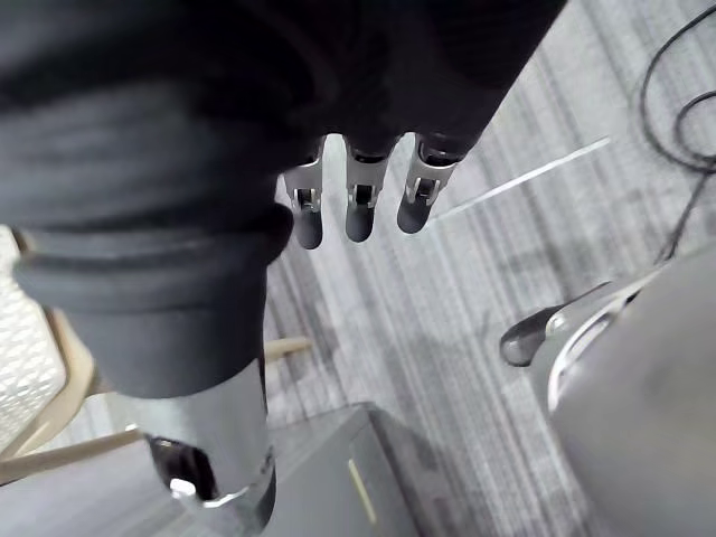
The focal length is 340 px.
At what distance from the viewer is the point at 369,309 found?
2.106 feet

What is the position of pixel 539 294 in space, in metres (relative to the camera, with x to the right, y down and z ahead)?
(0.295, 0.020, 0.524)

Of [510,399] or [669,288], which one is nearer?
[669,288]

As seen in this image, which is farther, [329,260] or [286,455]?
[329,260]

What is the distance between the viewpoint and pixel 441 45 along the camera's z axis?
6.1cm

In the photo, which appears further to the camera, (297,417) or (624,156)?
(297,417)

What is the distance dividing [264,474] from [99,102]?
0.08 metres

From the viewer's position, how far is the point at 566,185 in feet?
1.64

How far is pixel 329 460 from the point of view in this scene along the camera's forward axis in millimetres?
474

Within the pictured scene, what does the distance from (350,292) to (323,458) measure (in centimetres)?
29.4

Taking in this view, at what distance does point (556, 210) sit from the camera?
0.51 m

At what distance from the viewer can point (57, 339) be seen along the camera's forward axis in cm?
32.4

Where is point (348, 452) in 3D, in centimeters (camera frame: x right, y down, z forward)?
(-0.1, 26.1, 51.8)

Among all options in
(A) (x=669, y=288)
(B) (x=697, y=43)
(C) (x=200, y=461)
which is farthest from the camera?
(B) (x=697, y=43)

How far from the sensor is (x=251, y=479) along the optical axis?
3.04 inches

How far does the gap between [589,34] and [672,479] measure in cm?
59.3

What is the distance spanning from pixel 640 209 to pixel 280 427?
73.9 cm

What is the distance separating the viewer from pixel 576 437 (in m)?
0.17

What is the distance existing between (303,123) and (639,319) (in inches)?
7.26

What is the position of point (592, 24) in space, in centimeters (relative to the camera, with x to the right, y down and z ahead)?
(34.4, -36.5, 46.9)

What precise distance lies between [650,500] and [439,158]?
15.5cm

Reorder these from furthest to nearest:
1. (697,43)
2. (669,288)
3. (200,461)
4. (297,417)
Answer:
(297,417) > (697,43) > (669,288) > (200,461)

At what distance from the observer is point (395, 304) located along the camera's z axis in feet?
2.04
